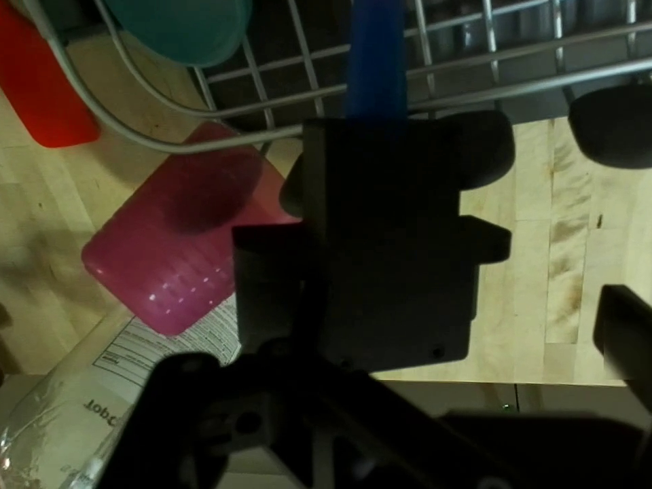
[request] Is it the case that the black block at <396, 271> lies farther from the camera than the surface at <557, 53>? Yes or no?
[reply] No
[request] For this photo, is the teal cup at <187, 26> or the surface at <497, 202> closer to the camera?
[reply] teal cup at <187, 26>
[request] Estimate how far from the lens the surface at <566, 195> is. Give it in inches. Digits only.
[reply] 12.3
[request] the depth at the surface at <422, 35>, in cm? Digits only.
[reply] 24.1
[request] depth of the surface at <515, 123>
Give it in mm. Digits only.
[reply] 289
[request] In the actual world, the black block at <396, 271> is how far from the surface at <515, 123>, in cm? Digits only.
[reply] 17.4
